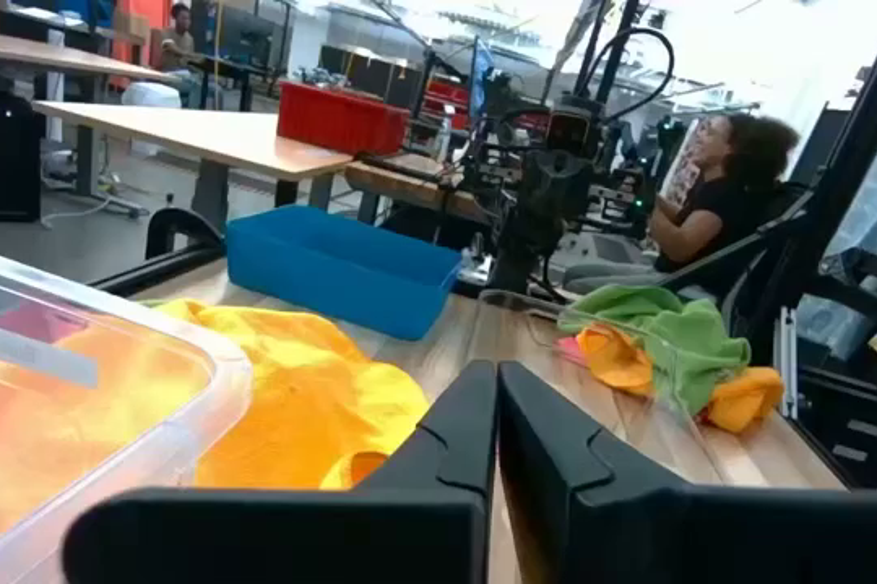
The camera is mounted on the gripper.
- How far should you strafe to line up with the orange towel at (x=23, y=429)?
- left by 182 millimeters
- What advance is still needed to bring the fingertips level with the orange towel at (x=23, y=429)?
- 81 millimeters
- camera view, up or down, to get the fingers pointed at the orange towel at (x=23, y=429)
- down
